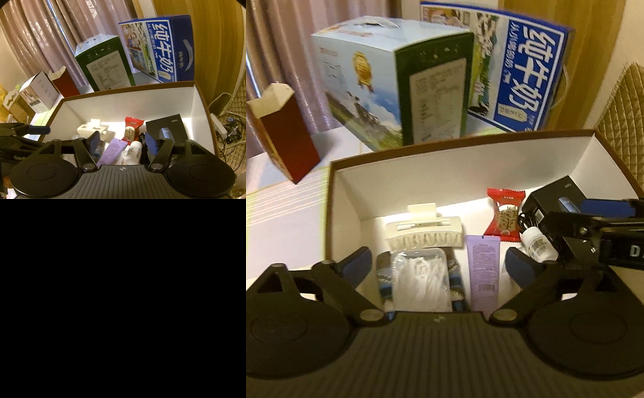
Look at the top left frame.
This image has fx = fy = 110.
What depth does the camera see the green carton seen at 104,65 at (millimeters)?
Roughly 291 mm.
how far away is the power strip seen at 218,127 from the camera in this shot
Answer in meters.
The depth is 0.404 m.
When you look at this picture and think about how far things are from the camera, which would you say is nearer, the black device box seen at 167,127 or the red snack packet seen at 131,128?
The nearer one is the black device box.
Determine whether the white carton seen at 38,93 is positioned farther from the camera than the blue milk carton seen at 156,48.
Yes
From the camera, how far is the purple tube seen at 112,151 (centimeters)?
About 25.8 cm.
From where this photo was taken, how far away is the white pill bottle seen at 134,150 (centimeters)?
Somewhere near 20.8 cm.
